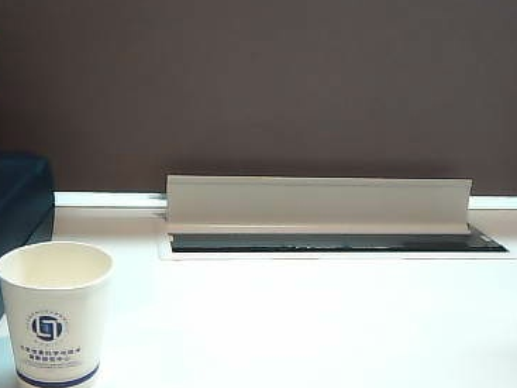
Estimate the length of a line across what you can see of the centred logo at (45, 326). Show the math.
True span ~ 2.3 cm
Opposite edges: (28, 326), (66, 326)
Span in pixels = 66 - 28 = 38 px
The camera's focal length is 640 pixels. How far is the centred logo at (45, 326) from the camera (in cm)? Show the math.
Depth = focal length * true span / span in pixels = 640 * 2.3 / 38 = 38.7 cm
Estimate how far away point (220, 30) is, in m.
0.696
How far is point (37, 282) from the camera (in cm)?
43.5
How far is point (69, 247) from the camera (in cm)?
43.9
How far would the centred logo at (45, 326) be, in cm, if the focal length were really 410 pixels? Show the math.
Depth = focal length * true span / span in pixels = 410 * 2.3 / 38 = 24.8 cm
